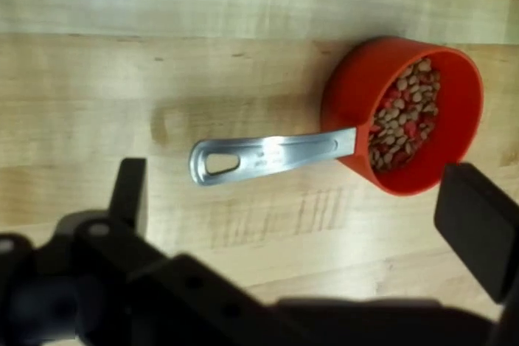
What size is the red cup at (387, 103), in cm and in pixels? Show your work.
Actual size ≈ 7.8 cm
Opposite edges: (332, 75), (469, 144)
Apparent size = √((469 - 332)² + (144 - 75)²) = 153 px
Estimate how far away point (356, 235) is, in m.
0.306
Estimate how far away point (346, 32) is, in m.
0.256
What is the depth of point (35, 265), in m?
0.109
